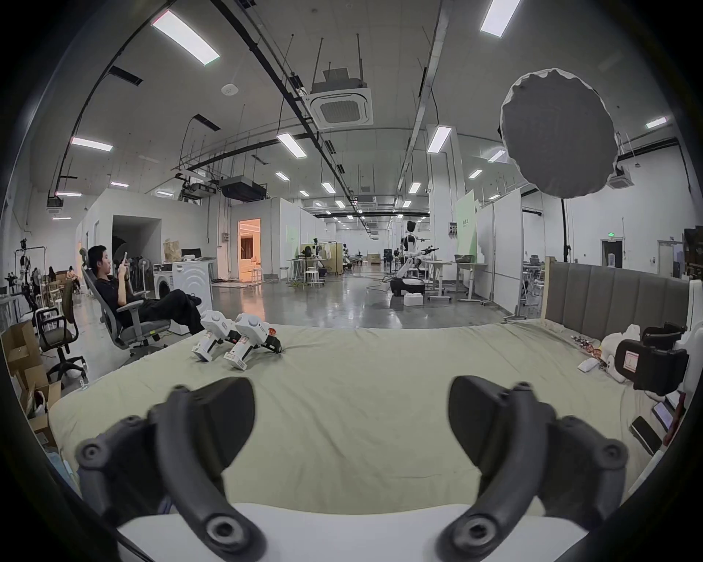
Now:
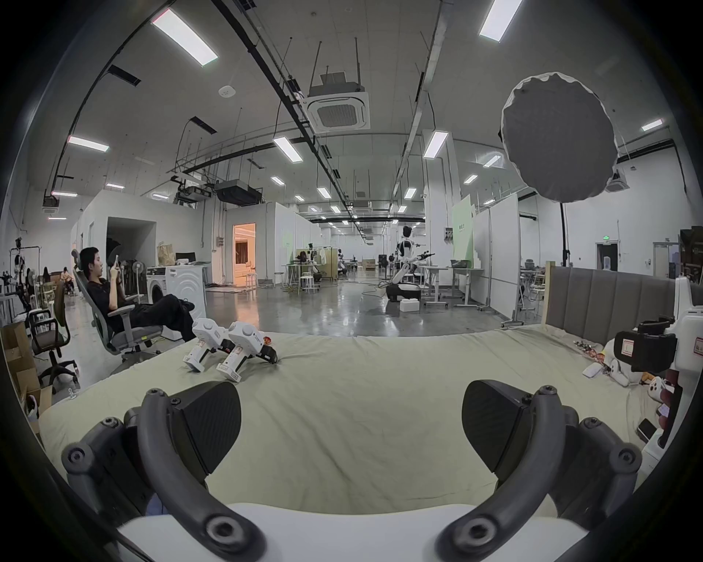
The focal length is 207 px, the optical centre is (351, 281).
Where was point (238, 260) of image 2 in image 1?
[244, 256]
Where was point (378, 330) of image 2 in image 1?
[381, 323]
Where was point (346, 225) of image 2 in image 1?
[351, 220]
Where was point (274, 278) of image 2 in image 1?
[280, 273]
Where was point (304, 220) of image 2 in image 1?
[309, 215]
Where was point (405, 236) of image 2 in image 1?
[410, 231]
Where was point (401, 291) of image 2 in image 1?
[405, 285]
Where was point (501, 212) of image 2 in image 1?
[504, 207]
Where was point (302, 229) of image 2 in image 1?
[307, 224]
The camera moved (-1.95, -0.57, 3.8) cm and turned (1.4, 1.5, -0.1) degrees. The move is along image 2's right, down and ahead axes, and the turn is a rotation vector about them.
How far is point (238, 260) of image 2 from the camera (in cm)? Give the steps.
In image 1: (244, 256)
Lens distortion: too large to triangulate
Estimated depth ~ 680.8 cm
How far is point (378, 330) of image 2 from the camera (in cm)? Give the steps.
In image 1: (381, 323)
Lens distortion: small
Corrected for the turn = (381, 323) rotated by (-1.4, -1.5, 0.1) degrees = (376, 328)
Disparity in x = 376 - 378 = -2 px, too small to triangulate
Estimated depth ~ 256.7 cm
